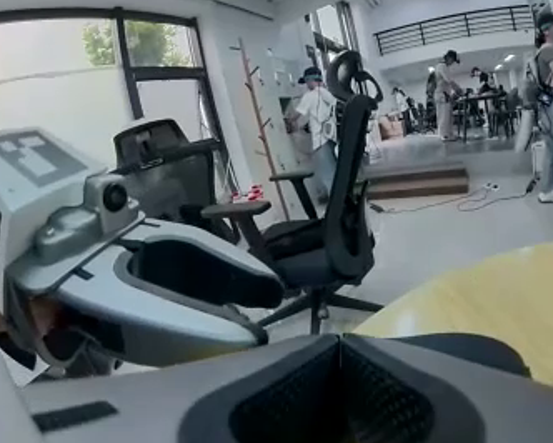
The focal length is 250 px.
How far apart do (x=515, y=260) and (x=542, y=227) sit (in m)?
1.830

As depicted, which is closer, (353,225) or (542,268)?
(542,268)

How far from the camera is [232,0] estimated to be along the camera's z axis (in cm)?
241.3

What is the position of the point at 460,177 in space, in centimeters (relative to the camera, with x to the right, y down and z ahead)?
(198.7, -48.5, 221.2)

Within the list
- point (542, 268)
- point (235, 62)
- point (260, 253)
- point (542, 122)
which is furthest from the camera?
point (235, 62)

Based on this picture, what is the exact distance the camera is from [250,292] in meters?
0.181

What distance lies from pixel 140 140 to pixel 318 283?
934 millimetres

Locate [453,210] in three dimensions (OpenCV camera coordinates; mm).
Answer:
(1562, -87, 1847)

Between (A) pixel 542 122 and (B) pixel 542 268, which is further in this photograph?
(A) pixel 542 122

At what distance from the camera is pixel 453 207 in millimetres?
1895

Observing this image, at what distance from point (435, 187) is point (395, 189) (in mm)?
454

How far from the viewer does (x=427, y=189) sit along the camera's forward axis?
231.7 cm

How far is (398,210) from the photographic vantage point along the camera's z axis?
2261 millimetres

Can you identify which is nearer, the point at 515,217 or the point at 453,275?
the point at 453,275

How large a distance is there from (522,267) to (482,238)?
1.645m

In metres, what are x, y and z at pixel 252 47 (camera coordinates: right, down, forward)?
(-0.401, -2.155, 2.805)

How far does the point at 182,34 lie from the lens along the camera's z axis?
8.212 feet

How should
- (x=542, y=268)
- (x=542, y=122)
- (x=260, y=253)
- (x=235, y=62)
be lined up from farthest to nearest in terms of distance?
(x=235, y=62), (x=542, y=122), (x=260, y=253), (x=542, y=268)

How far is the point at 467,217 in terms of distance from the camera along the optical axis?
165.9 centimetres

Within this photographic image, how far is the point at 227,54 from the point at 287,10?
1.360 metres

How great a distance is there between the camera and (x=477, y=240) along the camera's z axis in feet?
4.427

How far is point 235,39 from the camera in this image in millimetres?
2610

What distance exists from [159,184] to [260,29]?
2975mm
